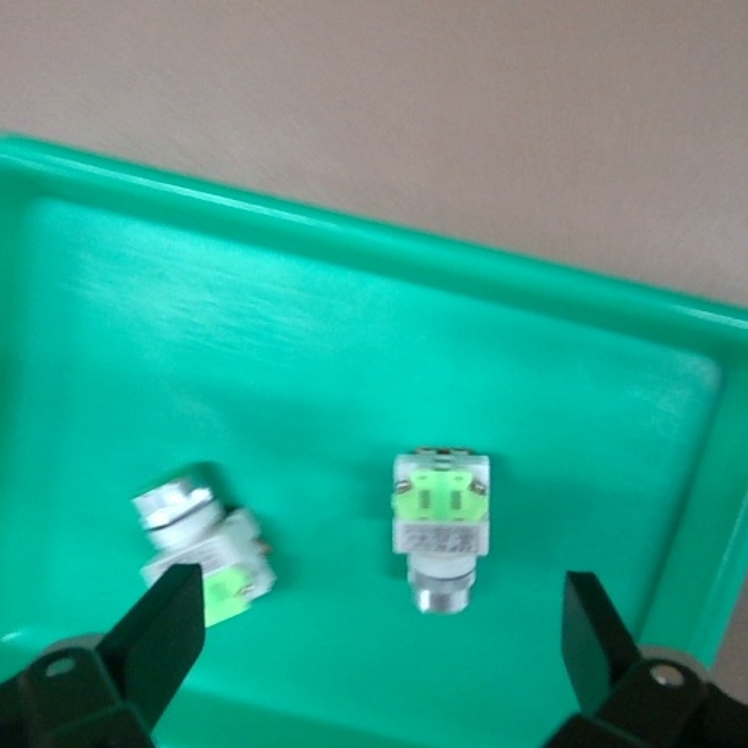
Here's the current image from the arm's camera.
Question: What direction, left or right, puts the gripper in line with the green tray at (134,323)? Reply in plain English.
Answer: Left, judging by the image.

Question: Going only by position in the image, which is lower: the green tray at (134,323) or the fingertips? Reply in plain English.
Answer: The fingertips are lower in the image.

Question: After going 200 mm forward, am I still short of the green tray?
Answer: Nope

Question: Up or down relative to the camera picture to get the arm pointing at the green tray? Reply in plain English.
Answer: Up.

